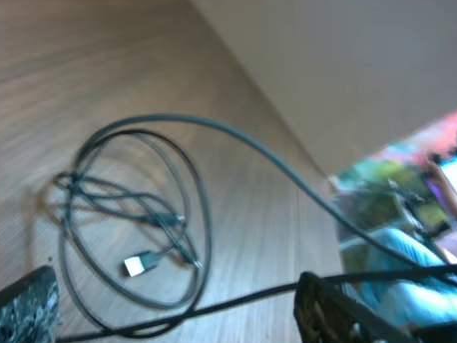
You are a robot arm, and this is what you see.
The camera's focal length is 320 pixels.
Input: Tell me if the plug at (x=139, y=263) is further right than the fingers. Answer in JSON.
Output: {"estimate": false}
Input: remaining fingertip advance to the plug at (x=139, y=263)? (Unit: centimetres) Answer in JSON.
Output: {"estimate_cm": 12.5}
